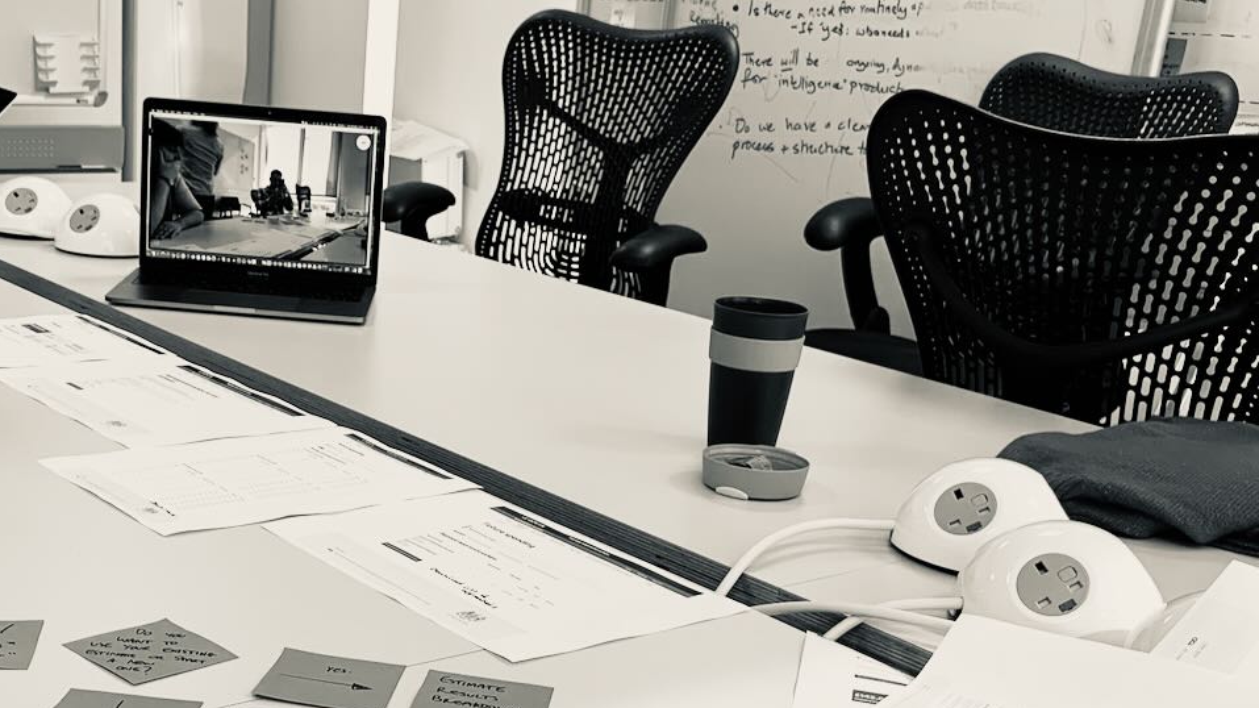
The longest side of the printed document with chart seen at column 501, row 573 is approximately twenty-nine centimetres.
